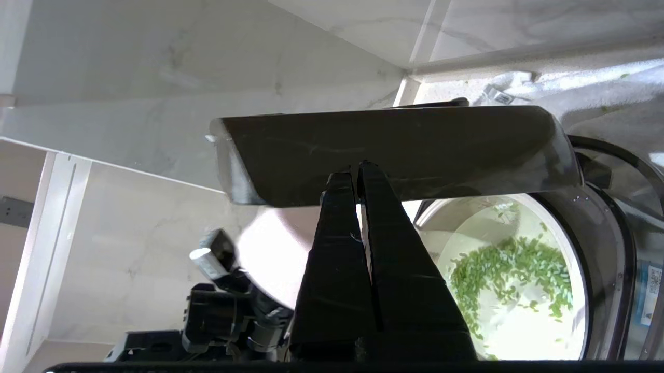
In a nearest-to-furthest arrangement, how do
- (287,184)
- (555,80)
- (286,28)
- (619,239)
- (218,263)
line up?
1. (287,184)
2. (619,239)
3. (218,263)
4. (555,80)
5. (286,28)

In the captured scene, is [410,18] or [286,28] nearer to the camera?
[410,18]

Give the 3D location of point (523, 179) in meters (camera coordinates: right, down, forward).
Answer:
(0.108, -0.005, 0.187)

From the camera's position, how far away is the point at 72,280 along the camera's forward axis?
1129 millimetres

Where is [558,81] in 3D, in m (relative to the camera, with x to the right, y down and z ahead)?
(0.312, -0.148, 0.456)

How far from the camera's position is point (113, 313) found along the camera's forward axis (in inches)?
47.69

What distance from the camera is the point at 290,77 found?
30.46 inches

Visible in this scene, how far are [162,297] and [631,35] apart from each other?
57.65 inches

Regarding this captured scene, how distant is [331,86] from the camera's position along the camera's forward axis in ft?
2.681

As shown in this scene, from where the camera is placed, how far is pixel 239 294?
0.386m

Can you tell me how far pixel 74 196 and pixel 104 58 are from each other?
2.147 ft

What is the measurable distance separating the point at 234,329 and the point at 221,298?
0.038 m

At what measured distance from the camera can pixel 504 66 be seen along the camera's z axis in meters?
0.597

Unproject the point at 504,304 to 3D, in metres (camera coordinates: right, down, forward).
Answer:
(0.223, 0.152, 0.430)

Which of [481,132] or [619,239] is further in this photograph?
[619,239]

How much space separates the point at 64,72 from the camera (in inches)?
23.06

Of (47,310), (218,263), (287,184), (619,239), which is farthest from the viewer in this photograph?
(47,310)

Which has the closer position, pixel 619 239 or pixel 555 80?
pixel 619 239

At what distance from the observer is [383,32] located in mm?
688

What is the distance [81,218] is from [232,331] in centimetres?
101.5

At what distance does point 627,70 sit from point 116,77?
31.06 inches

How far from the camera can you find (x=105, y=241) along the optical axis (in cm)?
114.2

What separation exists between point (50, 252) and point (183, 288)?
0.446 m
